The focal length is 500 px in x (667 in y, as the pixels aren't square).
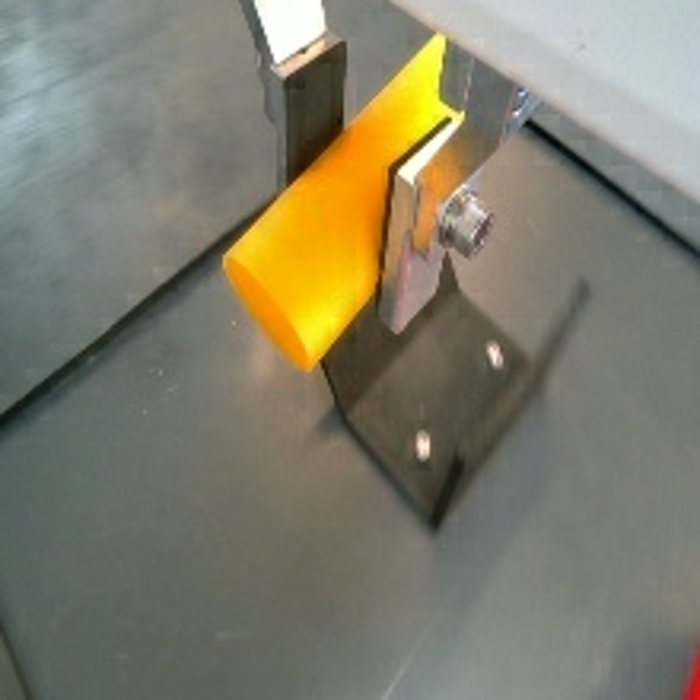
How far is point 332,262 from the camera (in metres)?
0.131

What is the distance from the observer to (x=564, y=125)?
0.456 m

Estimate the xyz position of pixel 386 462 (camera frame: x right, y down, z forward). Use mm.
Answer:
(22, 52, 309)

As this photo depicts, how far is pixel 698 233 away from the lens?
406 mm

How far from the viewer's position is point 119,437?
0.312 meters

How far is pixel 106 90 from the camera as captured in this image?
333mm

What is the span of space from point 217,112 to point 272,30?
0.273m

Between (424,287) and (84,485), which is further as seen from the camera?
(84,485)

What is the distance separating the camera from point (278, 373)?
0.341 m

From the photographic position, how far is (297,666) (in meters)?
0.262

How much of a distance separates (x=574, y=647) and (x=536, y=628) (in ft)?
0.068

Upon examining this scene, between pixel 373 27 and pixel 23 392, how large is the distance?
36.8 cm

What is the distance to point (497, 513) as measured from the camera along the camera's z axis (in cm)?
30.8

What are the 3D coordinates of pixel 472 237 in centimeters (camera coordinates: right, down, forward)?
(2.8, -2.0, 11.7)

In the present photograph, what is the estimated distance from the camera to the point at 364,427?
1.047ft

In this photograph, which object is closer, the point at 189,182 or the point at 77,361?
the point at 77,361

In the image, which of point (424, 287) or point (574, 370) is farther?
point (574, 370)

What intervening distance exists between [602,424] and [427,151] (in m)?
0.281

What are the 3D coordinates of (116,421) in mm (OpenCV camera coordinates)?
(-153, 35, 317)

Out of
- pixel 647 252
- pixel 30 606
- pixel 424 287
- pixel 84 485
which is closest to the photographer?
pixel 424 287

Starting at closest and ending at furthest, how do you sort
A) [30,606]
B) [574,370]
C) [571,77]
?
1. [571,77]
2. [30,606]
3. [574,370]

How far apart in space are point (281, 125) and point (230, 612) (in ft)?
0.691

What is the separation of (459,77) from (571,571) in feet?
0.843
